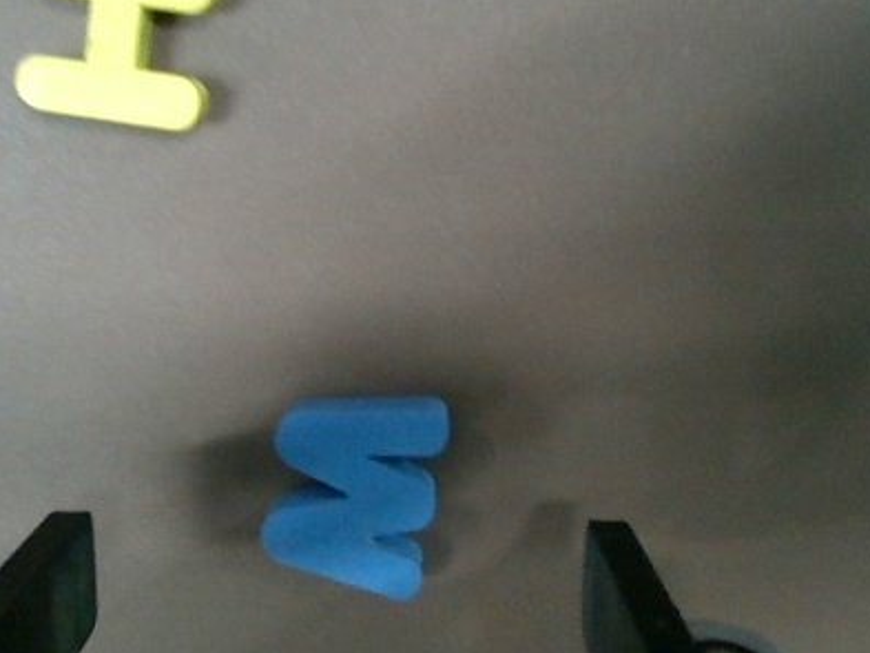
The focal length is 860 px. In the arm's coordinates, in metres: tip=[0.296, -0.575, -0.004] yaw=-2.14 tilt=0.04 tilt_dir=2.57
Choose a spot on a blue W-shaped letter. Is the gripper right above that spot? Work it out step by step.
Blue W-shaped letter: pixel (339, 530)
Going straight down, the gripper lands at: (340, 564)
Offset right in the picture ≈ 0.000 m
Offset up in the picture ≈ 0.009 m
Picture right, in the arm's axes = (cos(yaw), sin(yaw)) = (cos(-2.14), sin(-2.14)) = (-0.539, -0.842)
Picture up, in the arm's axes = (-sin(yaw), cos(yaw)) = (0.842, -0.539)
Move = offset right * picture right + offset up * picture up = 0.000 * (-0.539, -0.842) + 0.009 * (0.842, -0.539) = (0.008, -0.005) m
Goal = tip + move = (0.296, -0.575) + (0.008, -0.005) = (0.304, -0.580) m
Length of the move = sqrt(0.008^2 + (-0.005)^2) = 0.009 m
Lined up (within 0.02 m)? 0.009 < 0.02, so yes
